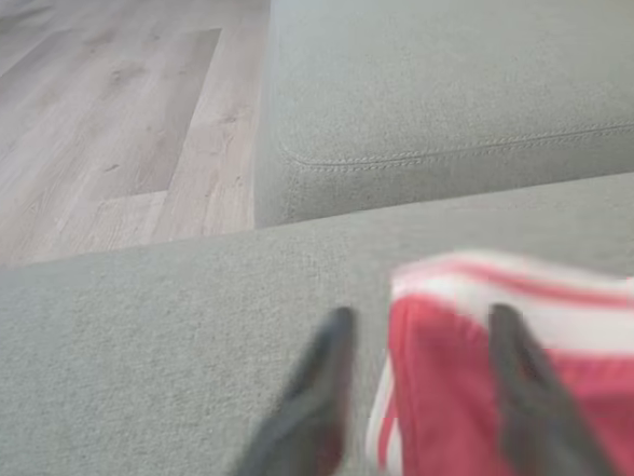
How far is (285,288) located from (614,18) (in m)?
0.542

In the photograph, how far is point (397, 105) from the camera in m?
0.479

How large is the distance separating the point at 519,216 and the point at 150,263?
0.208 m

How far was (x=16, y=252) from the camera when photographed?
1055 millimetres

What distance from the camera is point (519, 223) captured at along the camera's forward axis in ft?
0.896

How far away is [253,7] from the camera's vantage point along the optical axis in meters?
2.403

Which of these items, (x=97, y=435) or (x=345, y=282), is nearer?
(x=97, y=435)

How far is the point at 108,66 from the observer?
76.72 inches

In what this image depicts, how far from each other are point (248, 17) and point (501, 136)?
202.8 centimetres

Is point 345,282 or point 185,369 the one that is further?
point 345,282

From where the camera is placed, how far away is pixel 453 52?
21.03 inches

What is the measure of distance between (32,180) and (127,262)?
111.7 centimetres

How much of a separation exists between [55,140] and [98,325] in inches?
53.06

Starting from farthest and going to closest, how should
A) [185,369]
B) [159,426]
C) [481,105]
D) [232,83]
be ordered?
[232,83] > [481,105] > [185,369] > [159,426]

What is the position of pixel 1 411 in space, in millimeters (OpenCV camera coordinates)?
(-129, 72, 236)

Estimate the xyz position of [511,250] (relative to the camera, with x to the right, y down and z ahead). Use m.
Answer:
(0.097, 0.006, 0.252)

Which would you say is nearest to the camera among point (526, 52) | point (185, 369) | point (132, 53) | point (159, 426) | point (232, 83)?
point (159, 426)

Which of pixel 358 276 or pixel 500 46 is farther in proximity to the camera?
pixel 500 46

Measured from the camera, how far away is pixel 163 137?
139.9 cm

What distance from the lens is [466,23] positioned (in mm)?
593

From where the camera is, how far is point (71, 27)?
247.4 cm

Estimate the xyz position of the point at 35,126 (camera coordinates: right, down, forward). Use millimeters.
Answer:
(-736, -291, 1567)

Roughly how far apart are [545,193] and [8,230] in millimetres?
1106
